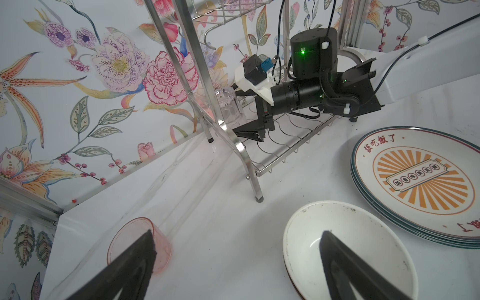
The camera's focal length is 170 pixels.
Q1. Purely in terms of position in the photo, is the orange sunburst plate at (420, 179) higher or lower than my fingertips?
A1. higher

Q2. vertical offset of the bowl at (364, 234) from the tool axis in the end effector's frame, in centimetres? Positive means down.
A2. 9.3

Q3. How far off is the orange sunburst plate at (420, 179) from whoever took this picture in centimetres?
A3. 28.4

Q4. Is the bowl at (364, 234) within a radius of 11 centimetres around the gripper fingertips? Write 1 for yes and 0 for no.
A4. 0

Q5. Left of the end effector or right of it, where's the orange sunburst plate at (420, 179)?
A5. right

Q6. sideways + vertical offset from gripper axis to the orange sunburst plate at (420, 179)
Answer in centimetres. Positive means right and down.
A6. 31.2, 8.7

